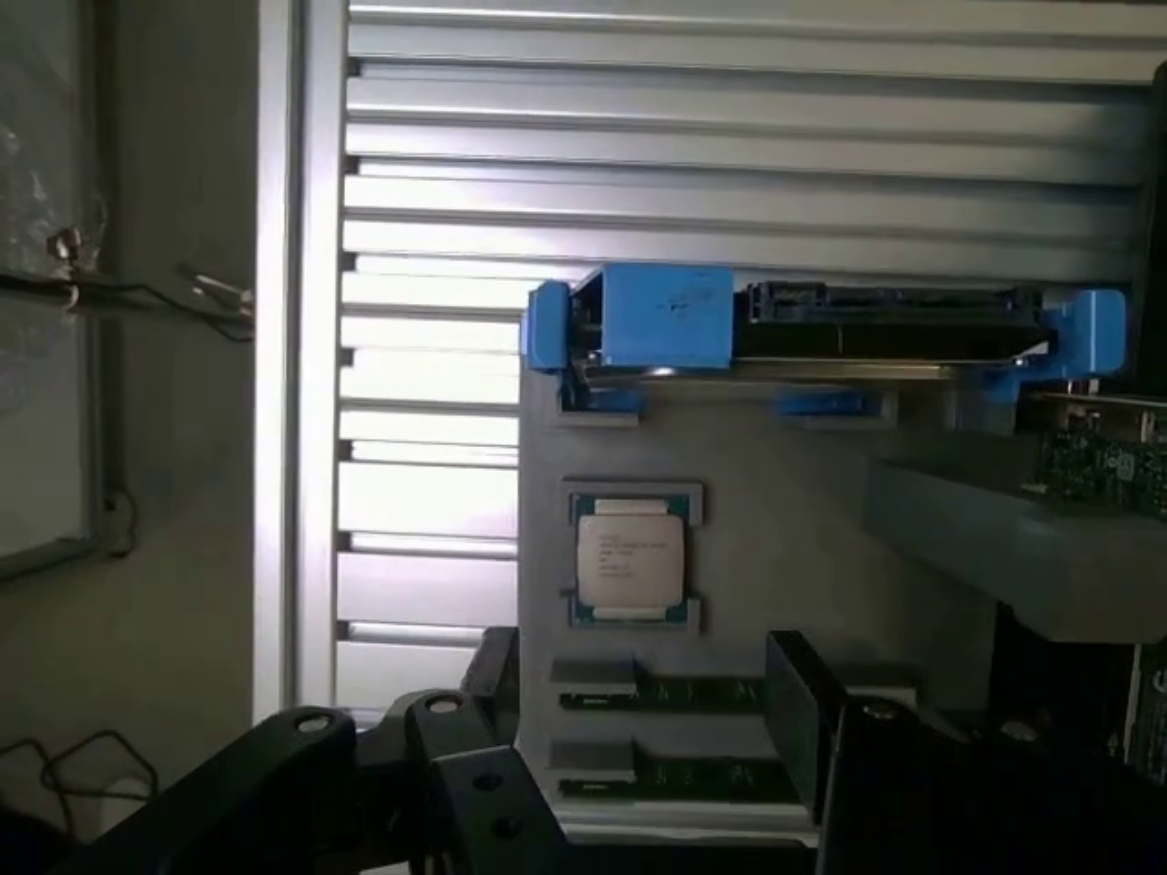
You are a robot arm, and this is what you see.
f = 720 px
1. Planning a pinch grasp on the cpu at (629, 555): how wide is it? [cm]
4.3 centimeters.
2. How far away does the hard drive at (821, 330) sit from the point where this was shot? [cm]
14.7 centimeters.
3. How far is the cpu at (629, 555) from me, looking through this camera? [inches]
11.3 inches.
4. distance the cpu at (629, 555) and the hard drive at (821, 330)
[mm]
159 millimeters.
